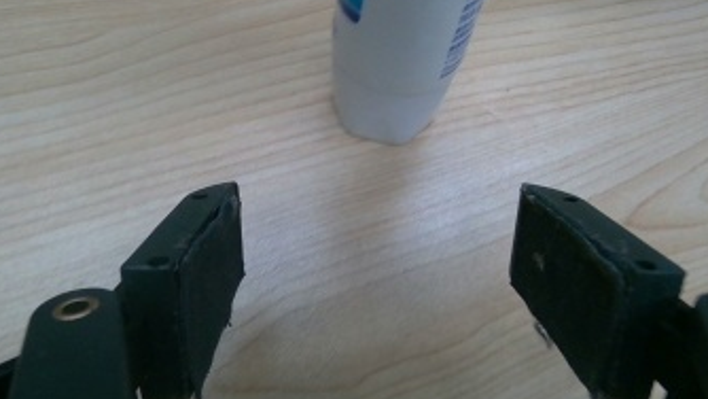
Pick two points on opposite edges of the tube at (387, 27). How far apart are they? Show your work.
Real span ≈ 3.5 cm
Edges: (334, 17), (467, 43)
Span in pixels = √((467 - 334)² + (43 - 17)²) = 136 px
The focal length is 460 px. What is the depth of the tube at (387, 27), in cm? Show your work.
Distance from the camera = focal length · real span / span in pixels = 460 · 3.5 / 136 = 11.8 cm
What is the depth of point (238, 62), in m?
0.165
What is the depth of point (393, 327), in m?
0.120
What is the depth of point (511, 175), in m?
0.148
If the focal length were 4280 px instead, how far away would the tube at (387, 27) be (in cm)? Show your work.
Distance from the camera = focal length · real span / span in pixels = 4280 · 3.5 / 136 = 110.1 cm
